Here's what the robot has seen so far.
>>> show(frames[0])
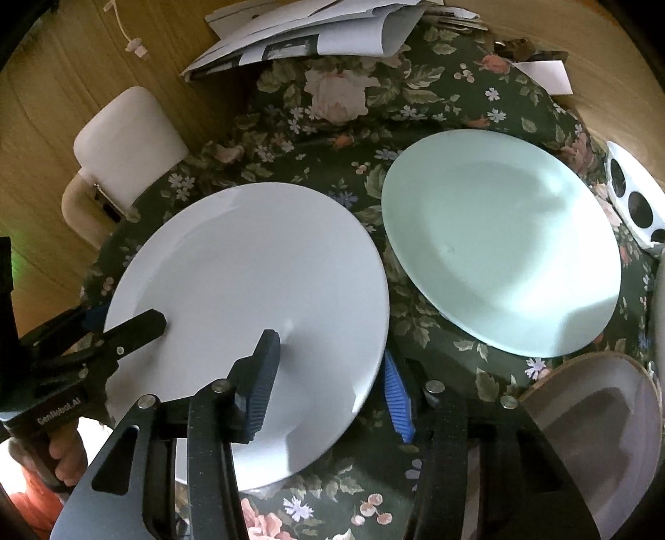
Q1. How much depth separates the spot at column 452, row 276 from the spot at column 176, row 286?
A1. Around 3.7 cm.

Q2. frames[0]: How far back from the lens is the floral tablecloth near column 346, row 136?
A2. Around 20.8 cm.

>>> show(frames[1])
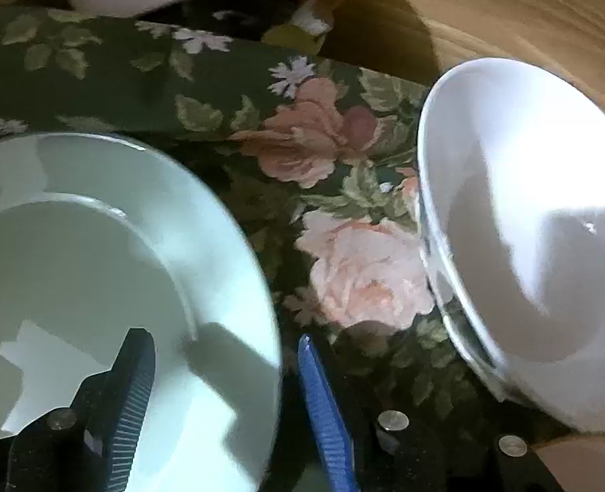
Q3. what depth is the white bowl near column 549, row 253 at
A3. Around 16.6 cm.

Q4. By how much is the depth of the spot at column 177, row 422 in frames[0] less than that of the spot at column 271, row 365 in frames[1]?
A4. 5.4 cm.

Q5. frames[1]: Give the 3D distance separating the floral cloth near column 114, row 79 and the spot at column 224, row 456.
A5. Around 11.5 cm.

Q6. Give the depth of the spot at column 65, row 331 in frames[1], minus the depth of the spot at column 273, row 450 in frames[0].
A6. 3.8 cm.

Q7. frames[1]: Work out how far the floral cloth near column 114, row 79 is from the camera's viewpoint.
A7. Around 10.3 cm.

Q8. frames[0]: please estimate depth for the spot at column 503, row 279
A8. Around 12.2 cm.

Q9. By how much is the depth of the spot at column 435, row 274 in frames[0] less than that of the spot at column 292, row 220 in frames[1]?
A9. 2.5 cm.

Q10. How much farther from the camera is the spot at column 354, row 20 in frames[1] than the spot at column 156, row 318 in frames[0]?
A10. 3.2 cm.

